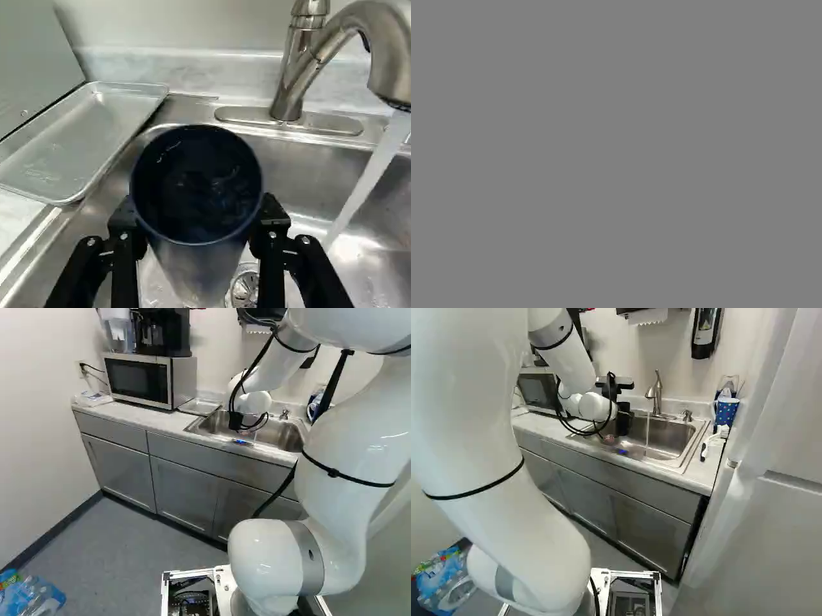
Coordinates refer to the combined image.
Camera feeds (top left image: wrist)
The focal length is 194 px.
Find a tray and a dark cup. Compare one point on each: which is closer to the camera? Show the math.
Tray: at (71, 143), depth ~ 36.3 cm
Dark cup: at (197, 192), depth ~ 16.9 cm
Compare the depths: 16.9 < 36.3
Answer: dark cup
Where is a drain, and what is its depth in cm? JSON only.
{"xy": [243, 293], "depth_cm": 36.1}
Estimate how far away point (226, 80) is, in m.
0.432
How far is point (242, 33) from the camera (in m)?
0.387
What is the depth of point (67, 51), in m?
0.434
